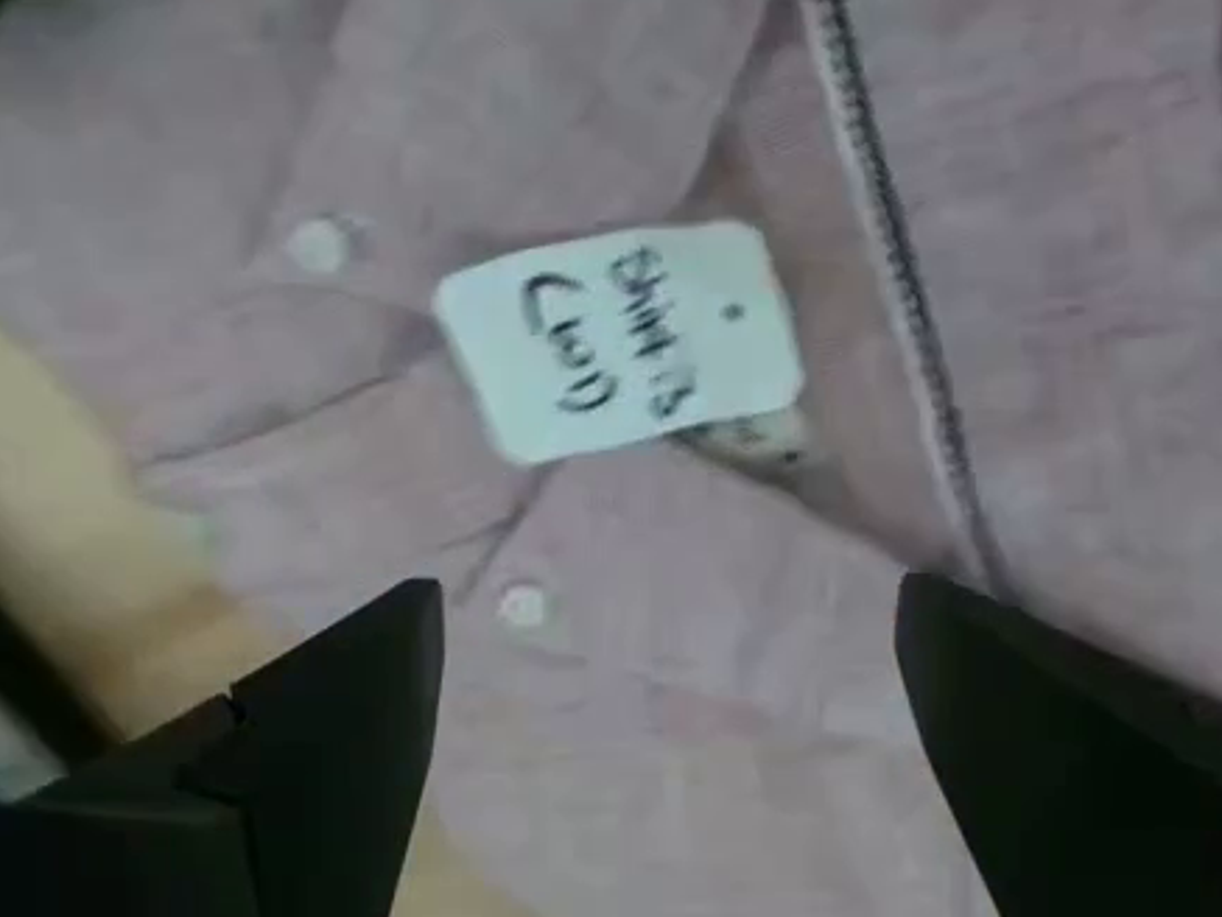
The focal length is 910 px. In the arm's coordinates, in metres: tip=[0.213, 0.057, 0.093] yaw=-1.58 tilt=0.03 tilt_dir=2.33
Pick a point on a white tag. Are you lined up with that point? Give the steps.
White tag: at (619, 328)
Spot straight below the gripper: (649, 475)
Offset right in the picture: about -0.005 m
Offset up in the picture: about 0.026 m
Picture right, in the arm's axes = (cos(yaw), sin(yaw)) = (cos(-1.58), sin(-1.58)) = (-0.009, -1.000)
Picture up, in the arm's axes = (-sin(yaw), cos(yaw)) = (1.000, -0.009)
Move = offset right * picture right + offset up * picture up = -0.005 * (-0.009, -1.000) + 0.026 * (1.000, -0.009) = (0.026, 0.005) m
Goal = tip + move = (0.213, 0.057) + (0.026, 0.005) = (0.239, 0.062) m
Length of the move = sqrt(0.026^2 + 0.005^2) = 0.026 m
Lined up (within 0.02 m)? 0.026 >= 0.02, so no
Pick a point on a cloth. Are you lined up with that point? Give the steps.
Cloth: at (1086, 149)
Spot straight below the gripper: (649, 475)
Offset right in the picture: about 0.054 m
Offset up in the picture: about 0.051 m
Picture right, in the arm's axes = (cos(yaw), sin(yaw)) = (cos(-1.58), sin(-1.58)) = (-0.009, -1.000)
Picture up, in the arm's axes = (-sin(yaw), cos(yaw)) = (1.000, -0.009)
Move = offset right * picture right + offset up * picture up = 0.054 * (-0.009, -1.000) + 0.051 * (1.000, -0.009) = (0.051, -0.054) m
Goal = tip + move = (0.213, 0.057) + (0.051, -0.054) = (0.264, 0.003) m
Length of the move = sqrt(0.051^2 + (-0.054)^2) = 0.074 m
Lined up (within 0.02 m)? 0.074 >= 0.02, so no
